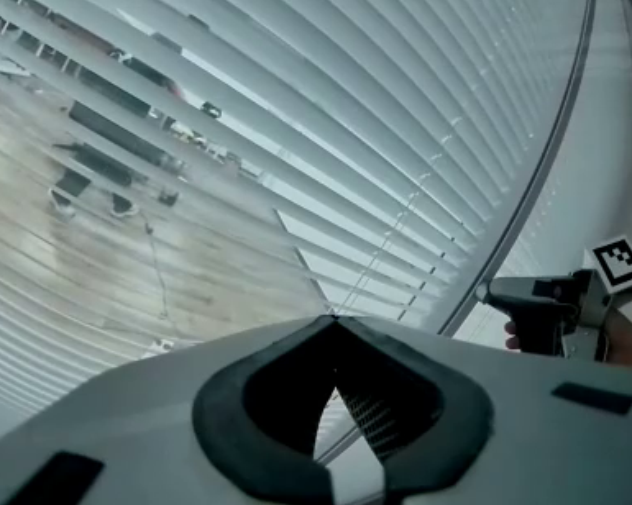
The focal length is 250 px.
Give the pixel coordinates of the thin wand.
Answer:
(384, 248)

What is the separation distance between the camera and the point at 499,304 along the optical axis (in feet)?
0.854

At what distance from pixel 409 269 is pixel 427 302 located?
69mm

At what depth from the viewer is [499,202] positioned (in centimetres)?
26.1

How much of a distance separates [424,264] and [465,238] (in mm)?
65

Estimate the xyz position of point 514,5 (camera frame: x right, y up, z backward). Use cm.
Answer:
(21.9, 25.6, -13.4)

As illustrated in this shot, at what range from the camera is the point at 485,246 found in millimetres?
279

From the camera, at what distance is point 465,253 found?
27.9 centimetres

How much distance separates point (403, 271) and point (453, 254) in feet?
0.249

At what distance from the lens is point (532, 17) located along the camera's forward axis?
5.74 inches

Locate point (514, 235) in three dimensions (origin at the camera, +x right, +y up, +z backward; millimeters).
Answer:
(274, 12, -287)

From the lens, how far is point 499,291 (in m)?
0.260

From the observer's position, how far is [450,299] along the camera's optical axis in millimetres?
299

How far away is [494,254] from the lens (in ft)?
0.928
